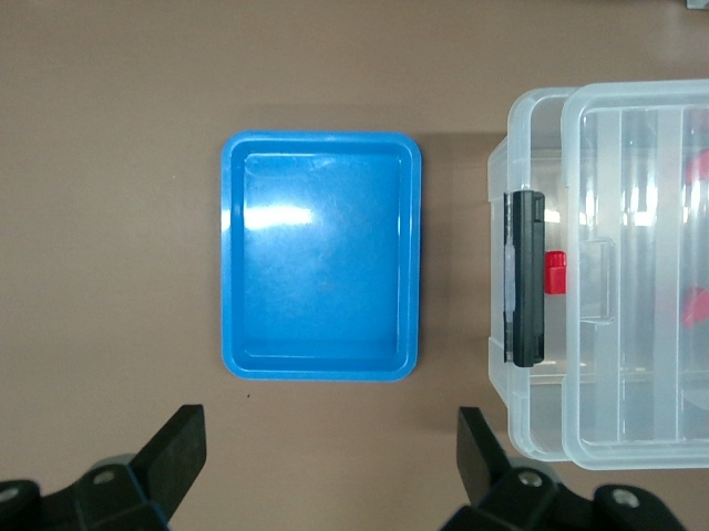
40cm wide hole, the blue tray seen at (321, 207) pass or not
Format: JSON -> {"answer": true}
